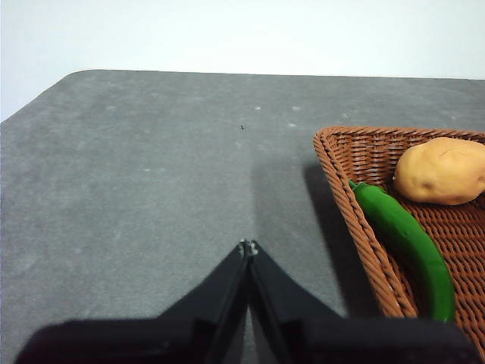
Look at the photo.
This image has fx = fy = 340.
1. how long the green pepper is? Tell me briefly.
I make the green pepper about 4.9 in.
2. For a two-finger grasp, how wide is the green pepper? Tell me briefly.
Probably around 1.2 in.
